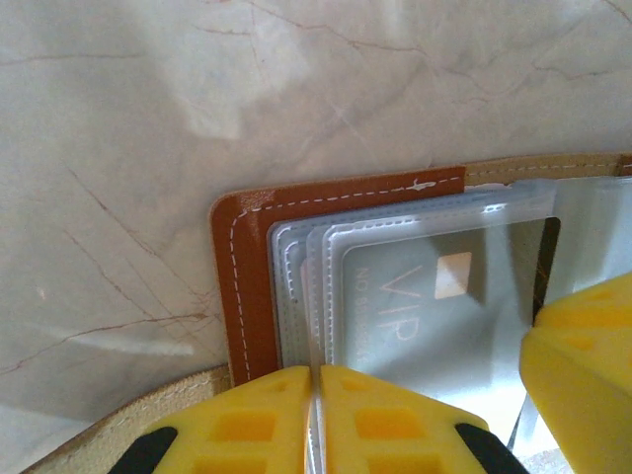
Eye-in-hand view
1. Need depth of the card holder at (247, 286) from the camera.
About 3.2 inches.
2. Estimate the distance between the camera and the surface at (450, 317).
I'd estimate 3.6 inches.
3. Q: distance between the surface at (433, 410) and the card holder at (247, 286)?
The distance is about 1.6 inches.
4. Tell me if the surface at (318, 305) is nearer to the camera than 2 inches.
no
